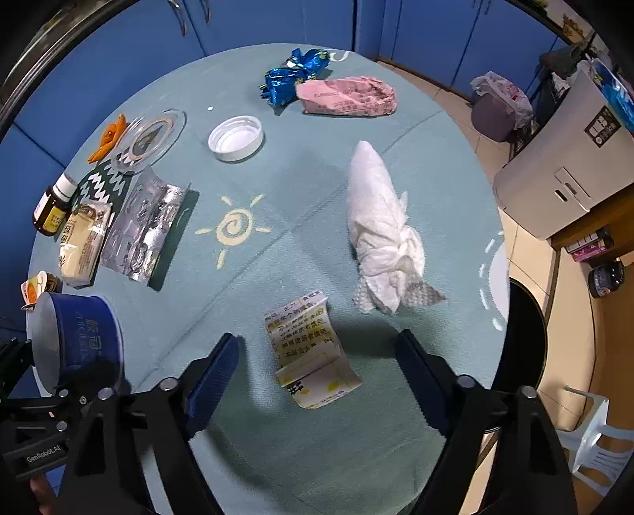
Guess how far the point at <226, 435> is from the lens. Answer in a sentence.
Measured from the camera, the point at <226, 435> is 0.108 m away.
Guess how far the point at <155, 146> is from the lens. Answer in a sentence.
Measured from the camera, the point at <155, 146> is 0.170 m away.
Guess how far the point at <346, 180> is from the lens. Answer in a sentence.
Measured from the camera, the point at <346, 180> is 0.143 m away.
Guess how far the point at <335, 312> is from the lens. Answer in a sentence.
Measured from the camera, the point at <335, 312> is 0.124 m away.
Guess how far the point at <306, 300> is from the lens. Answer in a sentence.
Measured from the camera, the point at <306, 300> is 0.126 m away.
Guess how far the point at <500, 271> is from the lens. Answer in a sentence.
Measured from the camera, the point at <500, 271> is 0.122 m away.
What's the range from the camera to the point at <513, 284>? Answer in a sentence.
The camera depth at the point at <513, 284> is 0.258 m.
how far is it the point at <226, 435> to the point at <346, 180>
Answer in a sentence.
The 3D distance between the point at <226, 435> and the point at <346, 180> comes to 0.168 m.
